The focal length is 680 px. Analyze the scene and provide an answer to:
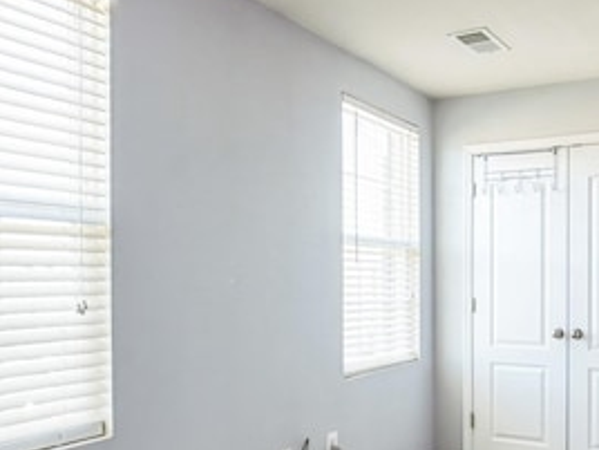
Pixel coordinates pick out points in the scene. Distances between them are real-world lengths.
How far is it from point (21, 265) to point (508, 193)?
312cm

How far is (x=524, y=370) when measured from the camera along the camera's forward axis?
14.0 feet

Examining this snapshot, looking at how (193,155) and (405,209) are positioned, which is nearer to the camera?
(193,155)

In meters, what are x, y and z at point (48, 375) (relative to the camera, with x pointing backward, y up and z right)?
(-2.33, -0.49, -0.79)

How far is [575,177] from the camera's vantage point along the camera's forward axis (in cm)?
415

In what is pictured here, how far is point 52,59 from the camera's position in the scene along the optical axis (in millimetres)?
2423

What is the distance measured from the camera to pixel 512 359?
4327 mm

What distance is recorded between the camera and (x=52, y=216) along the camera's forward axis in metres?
2.37

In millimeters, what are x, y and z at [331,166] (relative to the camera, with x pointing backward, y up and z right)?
(-3719, 305, 193)

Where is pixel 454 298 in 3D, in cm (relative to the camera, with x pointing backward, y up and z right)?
(-459, -51, 109)

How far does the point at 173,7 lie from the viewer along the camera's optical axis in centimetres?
282

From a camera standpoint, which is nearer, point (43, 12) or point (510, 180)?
point (43, 12)

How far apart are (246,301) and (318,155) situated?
93 centimetres

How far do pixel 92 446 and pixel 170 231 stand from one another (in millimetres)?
824

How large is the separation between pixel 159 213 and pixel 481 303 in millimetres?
2557

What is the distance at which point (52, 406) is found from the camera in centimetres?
233

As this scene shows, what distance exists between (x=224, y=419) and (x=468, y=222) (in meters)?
2.36

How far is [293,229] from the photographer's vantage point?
134 inches

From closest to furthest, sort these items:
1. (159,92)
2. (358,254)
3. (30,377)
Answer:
1. (30,377)
2. (159,92)
3. (358,254)

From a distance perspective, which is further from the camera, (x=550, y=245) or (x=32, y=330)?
(x=550, y=245)

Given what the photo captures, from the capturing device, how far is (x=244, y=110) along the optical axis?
3144 millimetres

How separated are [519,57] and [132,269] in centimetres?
246

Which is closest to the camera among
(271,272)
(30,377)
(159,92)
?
(30,377)
